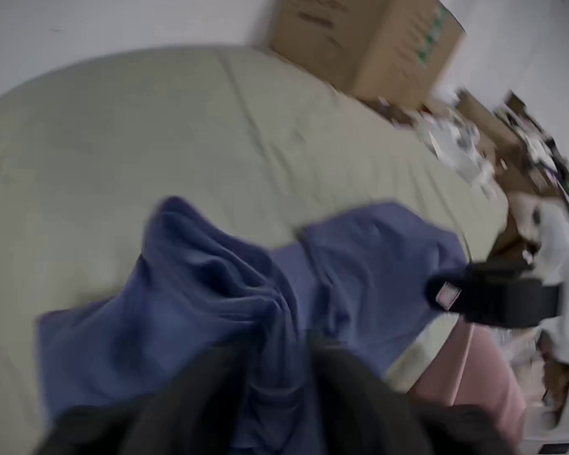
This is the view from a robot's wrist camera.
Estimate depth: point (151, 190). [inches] It's roughly 9.7 in from the lens.
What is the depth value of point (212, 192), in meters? 0.269 m from the camera.
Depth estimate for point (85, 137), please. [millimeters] 275 mm, roughly.
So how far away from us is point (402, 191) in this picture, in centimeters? 38.8 cm.
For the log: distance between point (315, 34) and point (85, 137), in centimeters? The distance is about 81.8 cm.
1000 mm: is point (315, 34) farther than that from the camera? Nope.
